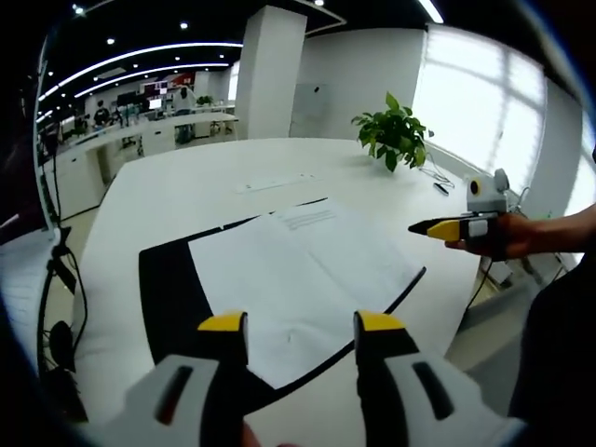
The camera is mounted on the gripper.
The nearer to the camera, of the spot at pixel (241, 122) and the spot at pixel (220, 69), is the spot at pixel (241, 122).
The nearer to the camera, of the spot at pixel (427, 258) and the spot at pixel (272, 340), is the spot at pixel (272, 340).
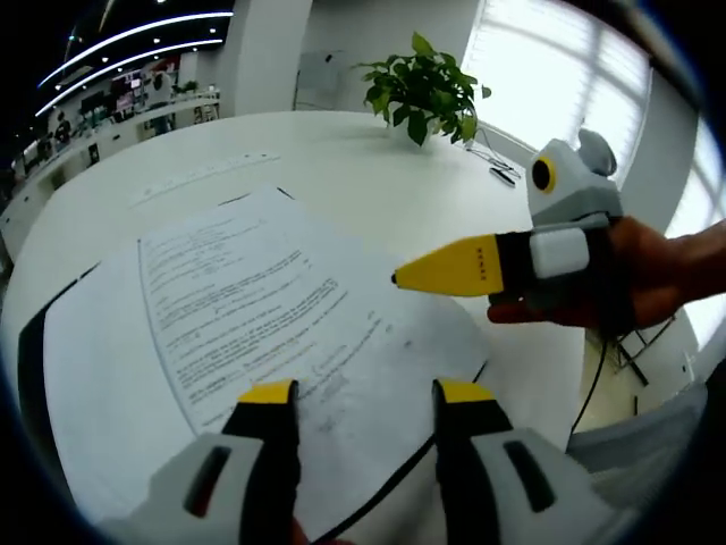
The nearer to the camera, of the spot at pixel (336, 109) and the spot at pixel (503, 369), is the spot at pixel (503, 369).
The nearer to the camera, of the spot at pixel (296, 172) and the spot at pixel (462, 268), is the spot at pixel (462, 268).
